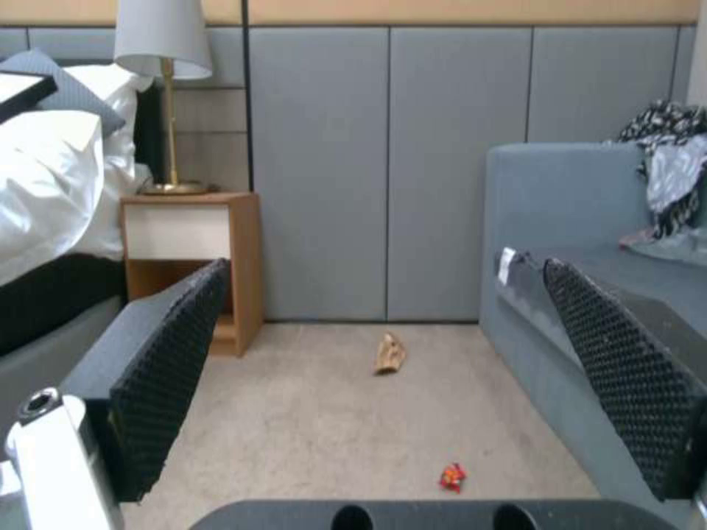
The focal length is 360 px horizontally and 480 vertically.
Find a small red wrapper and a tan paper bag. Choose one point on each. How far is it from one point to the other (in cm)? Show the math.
Small red wrapper: pixel (451, 476), depth ≈ 74.7 cm
Tan paper bag: pixel (389, 353), depth ≈ 125.0 cm
Gap in the image plane ≈ 12.7 cm
Depth gap = 125.0 − 74.7 = 50.3 cm
Total distance = √(gap in the image plane² + depth gap²) = √(12.7² + 50.3²) = 51.9 cm
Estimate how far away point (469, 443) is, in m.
0.87
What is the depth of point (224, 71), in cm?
139.9
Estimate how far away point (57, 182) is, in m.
0.85
